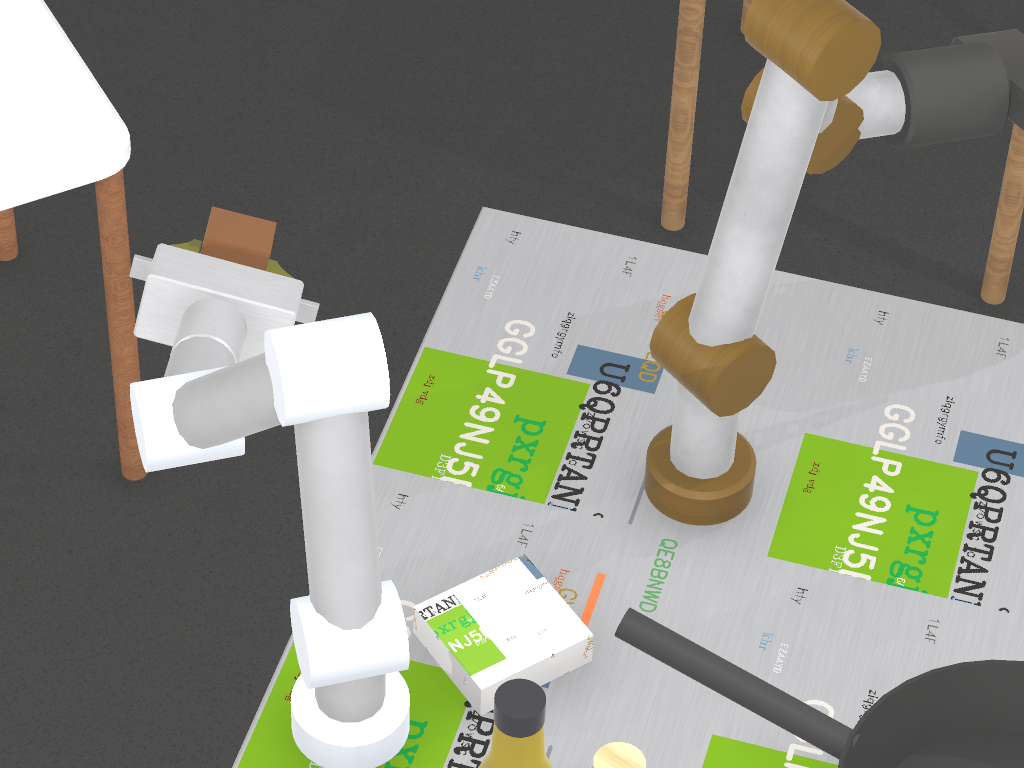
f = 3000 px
nearer the camera? the surface at x=14, y=328 or the box seen at x=502, y=631 -> The box seen at x=502, y=631
In the actual world, the box seen at x=502, y=631 is how far from the surface at x=673, y=321? Measure in metres. -> 0.24 m
What's the range from the camera to the surface at x=570, y=433? Measure in metres. -> 2.20 m
